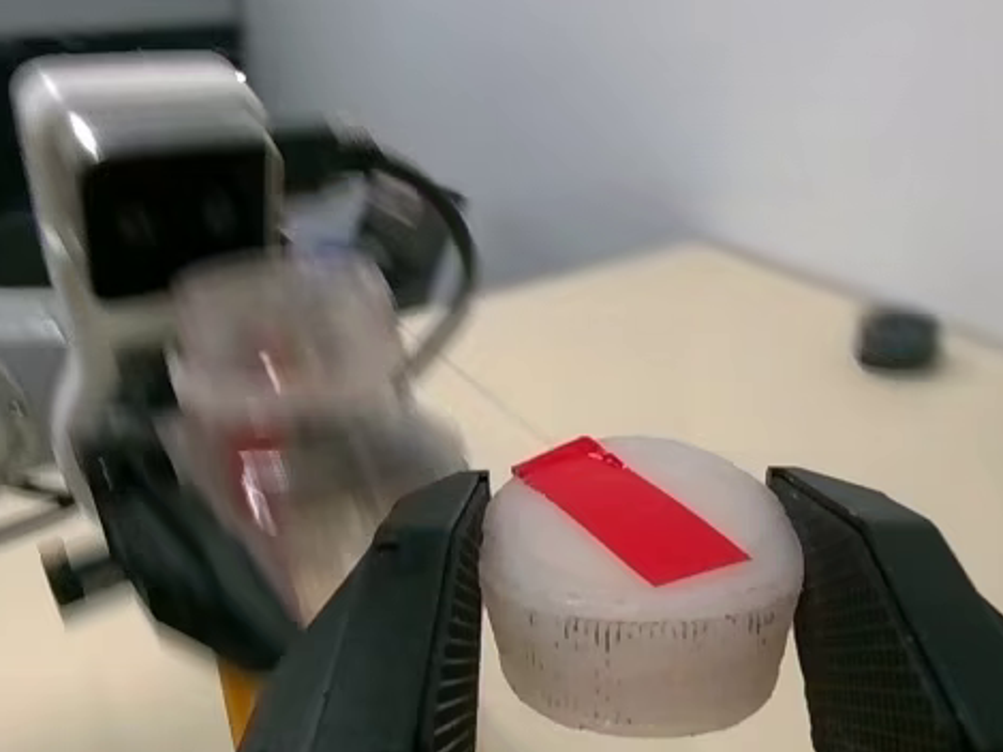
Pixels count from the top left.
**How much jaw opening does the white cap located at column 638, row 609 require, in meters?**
0.032 meters

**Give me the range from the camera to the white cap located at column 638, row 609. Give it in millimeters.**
80 millimeters

